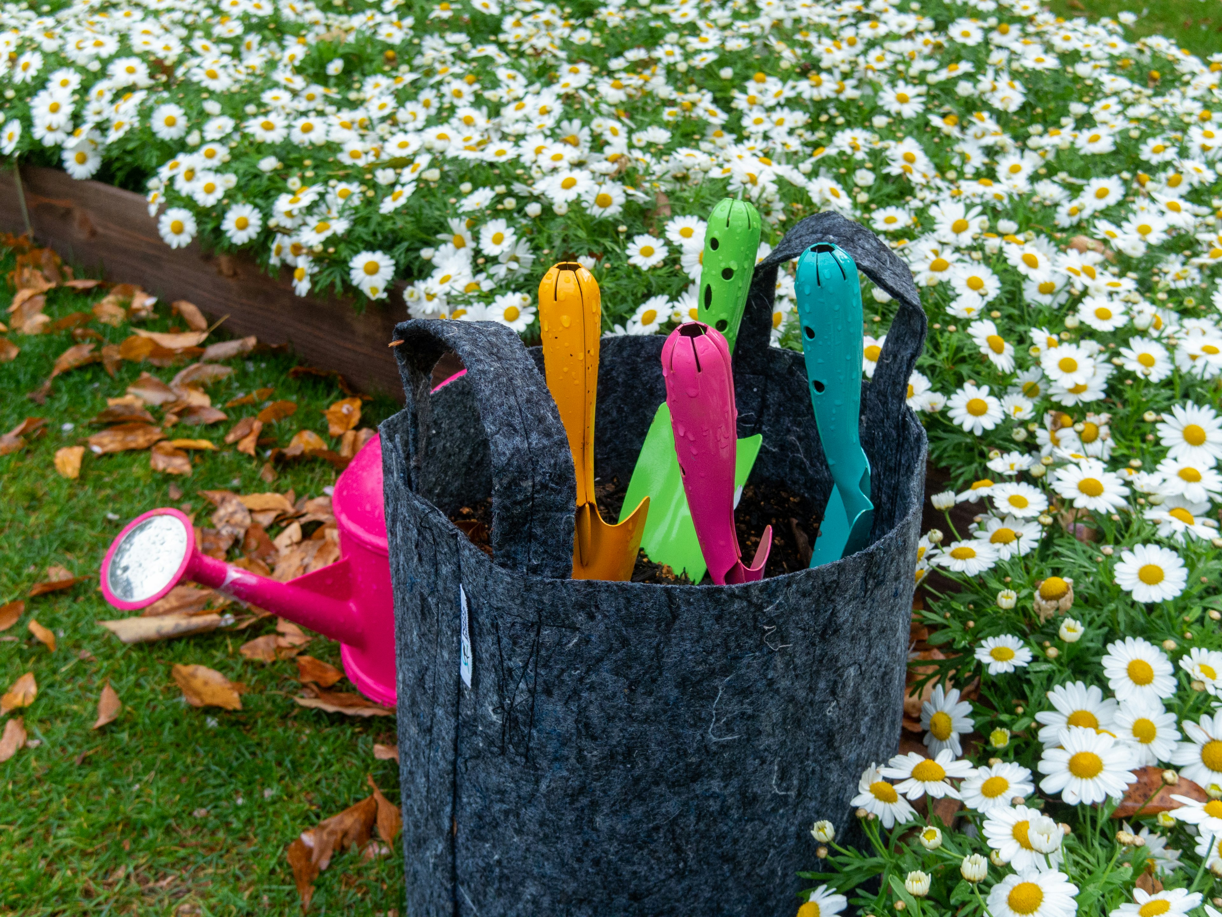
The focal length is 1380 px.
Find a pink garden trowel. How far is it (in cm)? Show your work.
Pixel: (709, 446)
Endpoints: (689, 322), (731, 583)
Size in pixels = √((731 - 689)² + (583 - 322)²) = 264 px
Actual size ≈ 15.0 cm
Distance = focal length · actual size / size in pixels = 1380 · 15.0 / 264 = 78.4 cm
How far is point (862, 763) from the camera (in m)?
0.912
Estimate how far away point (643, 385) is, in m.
1.080
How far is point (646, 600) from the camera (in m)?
0.771
